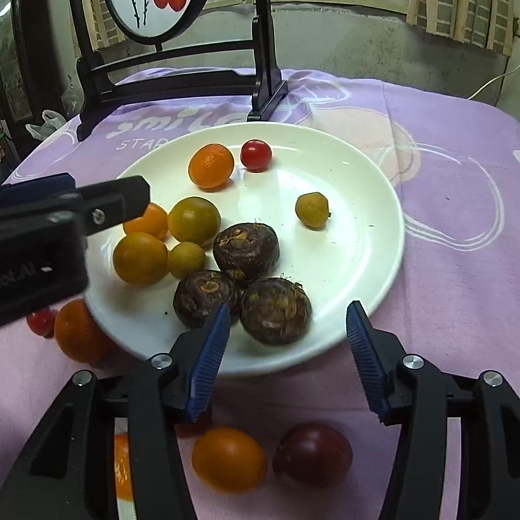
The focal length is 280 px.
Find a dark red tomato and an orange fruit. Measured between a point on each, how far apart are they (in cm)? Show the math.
Dark red tomato: at (255, 152), depth ≈ 26.0 cm
Orange fruit: at (212, 164), depth ≈ 23.9 cm
Difference across the image ≈ 4.0 cm
Depth difference = 26.0 - 23.9 = 2.1 cm
Distance = √(difference across the image² + depth difference²) = √(4.0² + 2.1²) = 4.5 cm
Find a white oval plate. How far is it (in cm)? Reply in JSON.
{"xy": [347, 262], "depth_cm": 20.0}
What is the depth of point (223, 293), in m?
0.162
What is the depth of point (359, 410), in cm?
13.9
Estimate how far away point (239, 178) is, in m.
0.269
